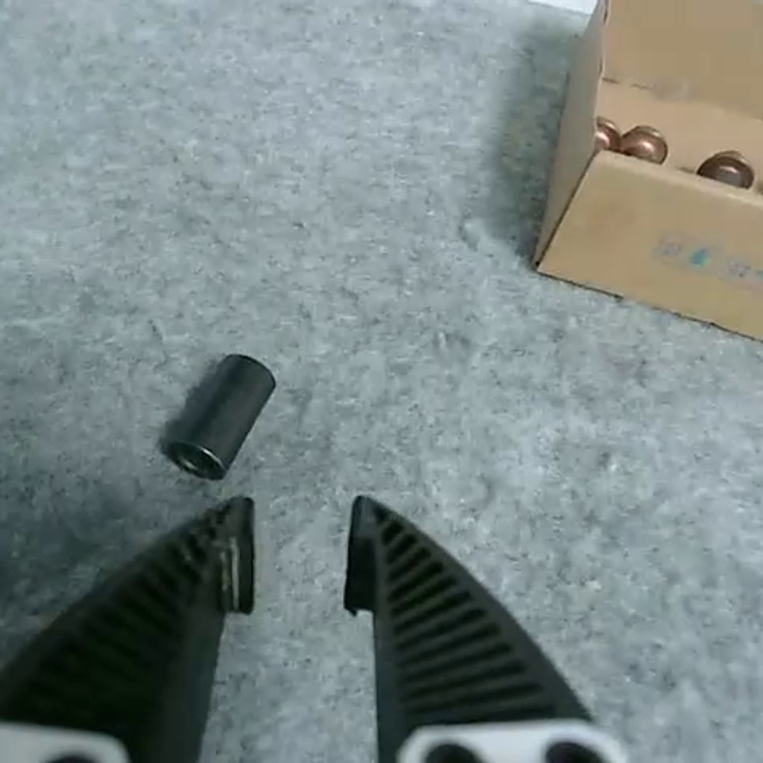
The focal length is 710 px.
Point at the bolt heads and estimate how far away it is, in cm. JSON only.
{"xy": [642, 143], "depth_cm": 28.9}
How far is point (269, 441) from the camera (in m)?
0.209
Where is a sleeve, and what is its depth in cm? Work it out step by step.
Location: (221, 414)
Edges: (185, 469), (252, 357)
Span in the image = √((252 − 185)² + (469 − 357)²) = 131 px
Actual span ≈ 3.8 cm
Depth = focal length × actual span / span in the image = 710 × 3.8 / 131 = 20.6 cm
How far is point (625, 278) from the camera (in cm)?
25.3
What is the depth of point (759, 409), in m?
0.236
